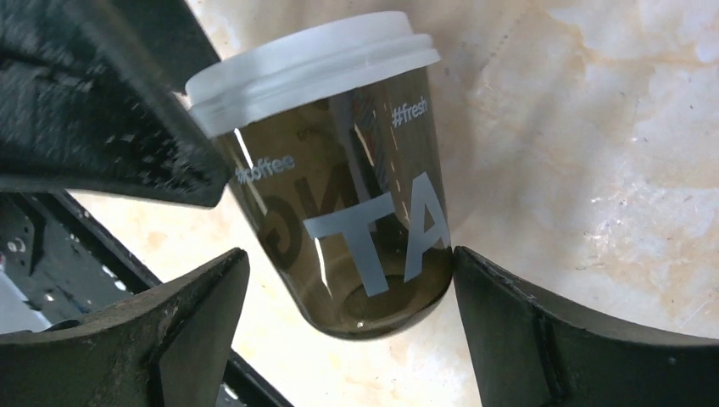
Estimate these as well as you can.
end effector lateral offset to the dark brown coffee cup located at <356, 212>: right: 0.3 cm
